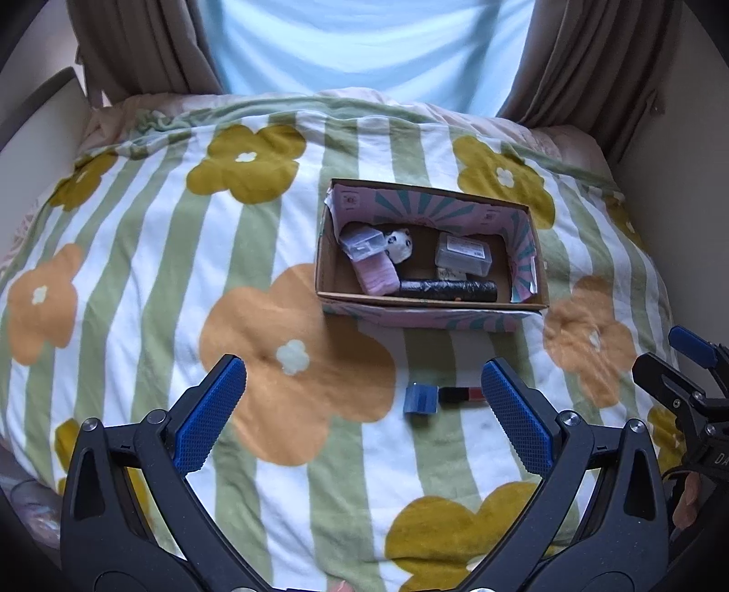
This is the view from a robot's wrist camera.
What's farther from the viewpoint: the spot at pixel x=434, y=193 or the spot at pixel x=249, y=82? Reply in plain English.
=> The spot at pixel x=249, y=82, by depth.
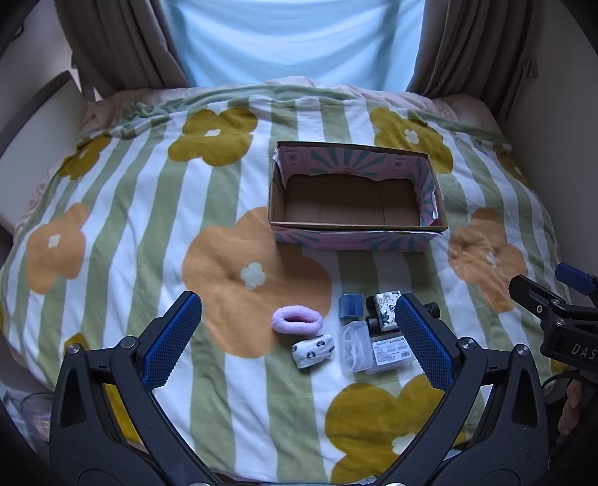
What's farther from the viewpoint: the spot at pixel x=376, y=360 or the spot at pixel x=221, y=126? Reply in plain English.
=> The spot at pixel x=221, y=126, by depth.
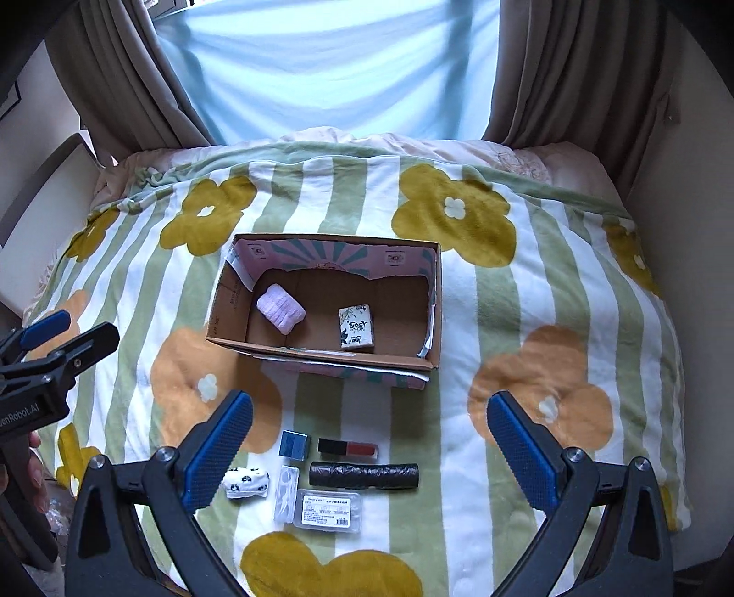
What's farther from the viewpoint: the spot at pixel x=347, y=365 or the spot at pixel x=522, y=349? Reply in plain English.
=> The spot at pixel x=522, y=349, by depth.
